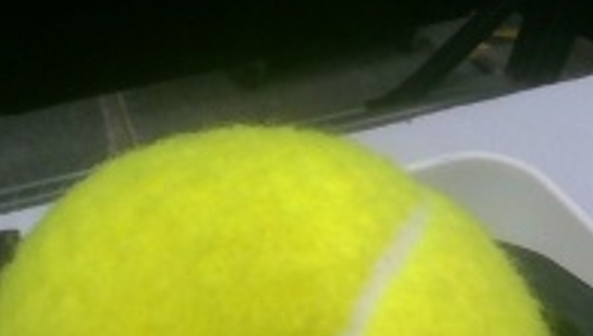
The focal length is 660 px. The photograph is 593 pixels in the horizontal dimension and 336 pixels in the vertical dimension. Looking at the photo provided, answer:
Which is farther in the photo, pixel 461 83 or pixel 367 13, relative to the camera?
pixel 461 83

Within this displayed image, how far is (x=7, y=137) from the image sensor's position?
130.6 centimetres

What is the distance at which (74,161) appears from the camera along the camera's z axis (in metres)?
1.272

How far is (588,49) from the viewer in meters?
1.669

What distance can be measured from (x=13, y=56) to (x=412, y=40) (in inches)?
39.37

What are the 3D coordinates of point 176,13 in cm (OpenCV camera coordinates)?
(-21.1, -26.9, 115.9)

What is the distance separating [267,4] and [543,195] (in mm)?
1076

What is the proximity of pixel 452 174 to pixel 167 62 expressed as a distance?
42.12 inches

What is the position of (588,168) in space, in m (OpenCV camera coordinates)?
(0.146, 0.001, 0.370)

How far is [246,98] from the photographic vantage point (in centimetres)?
148.4

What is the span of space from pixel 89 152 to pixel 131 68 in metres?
0.213

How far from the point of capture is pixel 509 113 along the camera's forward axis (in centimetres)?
39.9

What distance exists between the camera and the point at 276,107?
4.836ft

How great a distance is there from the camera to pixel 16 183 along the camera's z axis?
121.5cm

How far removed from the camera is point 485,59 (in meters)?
1.704

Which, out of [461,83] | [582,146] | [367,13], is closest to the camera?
[582,146]

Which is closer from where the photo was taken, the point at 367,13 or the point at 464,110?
the point at 464,110

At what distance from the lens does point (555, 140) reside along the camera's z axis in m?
0.384

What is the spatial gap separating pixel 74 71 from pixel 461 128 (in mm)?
916

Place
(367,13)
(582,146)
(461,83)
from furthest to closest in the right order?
(461,83) > (367,13) > (582,146)

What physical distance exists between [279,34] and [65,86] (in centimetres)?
42.1

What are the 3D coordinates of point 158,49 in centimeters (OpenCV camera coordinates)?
(-25.3, -21.5, 119.9)
